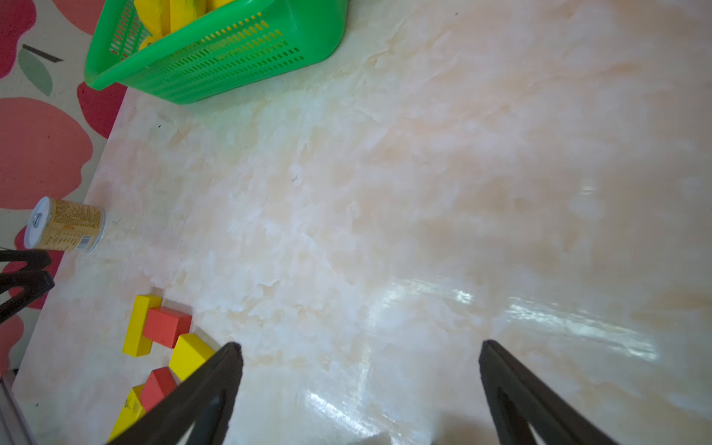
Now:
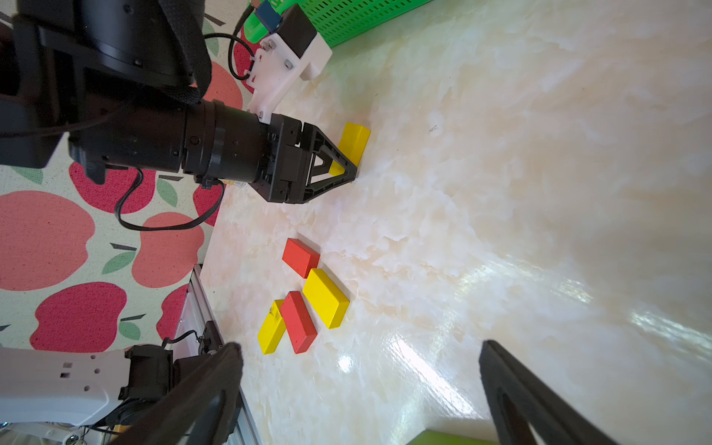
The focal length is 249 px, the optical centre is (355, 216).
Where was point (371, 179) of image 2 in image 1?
[244, 228]
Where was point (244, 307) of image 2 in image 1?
[88, 412]
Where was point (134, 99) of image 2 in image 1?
moved
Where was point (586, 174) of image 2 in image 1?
[396, 210]
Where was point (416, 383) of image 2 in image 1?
[295, 429]
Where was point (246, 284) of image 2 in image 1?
[92, 378]
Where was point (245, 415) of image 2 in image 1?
out of view
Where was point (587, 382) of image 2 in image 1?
[415, 374]
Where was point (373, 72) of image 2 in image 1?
[242, 127]
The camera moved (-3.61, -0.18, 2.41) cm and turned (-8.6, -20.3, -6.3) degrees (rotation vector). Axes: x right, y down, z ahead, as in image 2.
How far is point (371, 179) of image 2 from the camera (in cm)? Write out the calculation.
Same point in image 1: (244, 228)
Lens distortion: small
With the camera's turn undone = (244, 228) rotated by (8.6, 20.3, 6.3) degrees = (340, 184)
Shift in x = 340 − 371 = -31 px
Pixels from centre = 340 − 355 = -15 px
Depth = (focal length × move right − pixels from centre × move ahead) / shift = (249 × (-3.61) − (-15) × 2.41) / (-31) = (-898.89 − (-36.15)) / (-31) = -862.74 / (-31) = 27.8 cm
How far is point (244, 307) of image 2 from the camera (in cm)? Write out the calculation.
Same point in image 1: (88, 412)
Lens distortion: small, but non-square pixels can throw off triangulation
Estimated depth ≈ 42.9 cm
